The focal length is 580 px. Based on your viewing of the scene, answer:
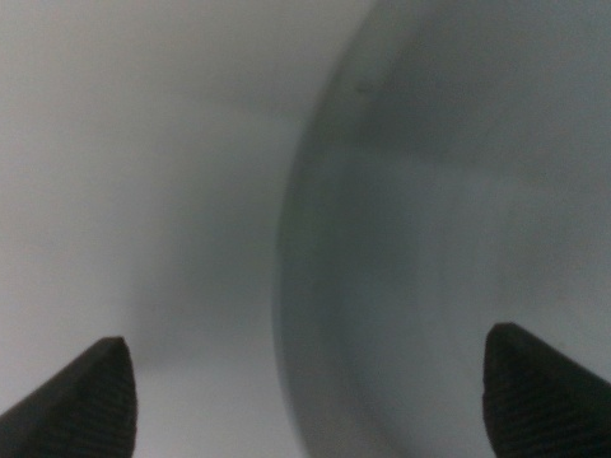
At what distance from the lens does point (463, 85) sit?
144 millimetres

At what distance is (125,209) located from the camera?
13.4 centimetres

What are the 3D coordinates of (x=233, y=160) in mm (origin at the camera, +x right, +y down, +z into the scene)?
(-17, -16, 137)

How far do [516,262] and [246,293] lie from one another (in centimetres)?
7.2

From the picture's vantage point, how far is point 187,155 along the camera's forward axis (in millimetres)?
135

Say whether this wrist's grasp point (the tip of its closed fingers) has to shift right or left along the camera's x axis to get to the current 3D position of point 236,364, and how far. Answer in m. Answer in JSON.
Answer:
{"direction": "left", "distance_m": 0.019}

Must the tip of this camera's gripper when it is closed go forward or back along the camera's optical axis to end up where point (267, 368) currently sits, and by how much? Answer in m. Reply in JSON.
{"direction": "forward", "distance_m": 0.029}

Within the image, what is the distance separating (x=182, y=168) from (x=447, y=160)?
66 mm

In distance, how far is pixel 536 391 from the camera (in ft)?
0.32

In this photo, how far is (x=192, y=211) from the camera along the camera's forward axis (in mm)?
137

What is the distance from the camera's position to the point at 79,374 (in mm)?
99

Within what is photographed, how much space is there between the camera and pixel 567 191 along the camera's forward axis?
155 millimetres

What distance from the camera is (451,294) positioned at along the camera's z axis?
0.503 feet

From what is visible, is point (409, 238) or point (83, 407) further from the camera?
point (409, 238)

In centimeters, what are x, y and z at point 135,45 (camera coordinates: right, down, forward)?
(-3.8, -4.1, 12.9)

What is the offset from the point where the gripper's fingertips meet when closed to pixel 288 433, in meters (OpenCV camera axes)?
(-0.006, 0.023, 0.033)

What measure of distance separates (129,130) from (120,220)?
21 millimetres

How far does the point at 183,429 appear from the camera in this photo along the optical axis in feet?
0.48

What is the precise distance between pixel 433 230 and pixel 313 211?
0.03 m

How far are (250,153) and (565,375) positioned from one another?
8.2cm

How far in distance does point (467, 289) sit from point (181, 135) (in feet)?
0.27

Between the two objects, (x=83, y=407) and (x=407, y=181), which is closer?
(x=83, y=407)

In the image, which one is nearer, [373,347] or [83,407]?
[83,407]

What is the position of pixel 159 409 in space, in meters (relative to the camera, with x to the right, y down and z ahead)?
(-0.036, 0.045, 0.144)

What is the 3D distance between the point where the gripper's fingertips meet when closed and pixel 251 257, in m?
0.04
